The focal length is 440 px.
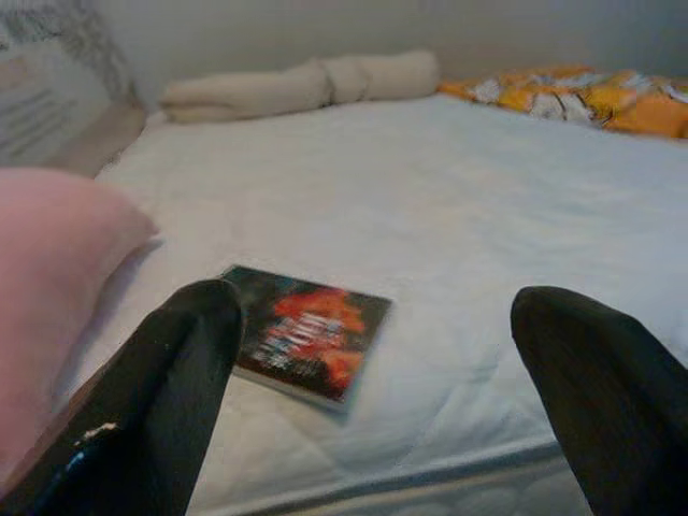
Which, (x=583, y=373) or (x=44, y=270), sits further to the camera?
(x=44, y=270)

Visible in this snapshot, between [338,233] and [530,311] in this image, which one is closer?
[530,311]

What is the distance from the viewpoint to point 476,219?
0.63 meters

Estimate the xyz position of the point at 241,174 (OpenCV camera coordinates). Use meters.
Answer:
(-0.206, -0.160, 0.859)

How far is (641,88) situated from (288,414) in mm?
1361

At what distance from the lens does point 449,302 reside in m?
0.47

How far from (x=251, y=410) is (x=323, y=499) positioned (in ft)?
0.31

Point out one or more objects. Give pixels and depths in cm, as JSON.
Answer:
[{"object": "red-orange cover", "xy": [306, 333], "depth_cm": 43.0}]

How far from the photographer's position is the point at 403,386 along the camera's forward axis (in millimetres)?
395

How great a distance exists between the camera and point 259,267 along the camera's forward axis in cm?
55.4

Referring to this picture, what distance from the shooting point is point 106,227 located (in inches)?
19.20

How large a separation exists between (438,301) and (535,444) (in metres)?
0.16

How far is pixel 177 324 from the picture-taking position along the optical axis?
0.243ft

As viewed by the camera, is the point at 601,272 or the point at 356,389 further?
the point at 601,272

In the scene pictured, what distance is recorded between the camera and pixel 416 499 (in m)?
0.38

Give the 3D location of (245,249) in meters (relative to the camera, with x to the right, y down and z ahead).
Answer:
(-0.136, -0.008, 0.592)

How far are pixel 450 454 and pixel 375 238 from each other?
302mm

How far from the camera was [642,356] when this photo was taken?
6.6 cm
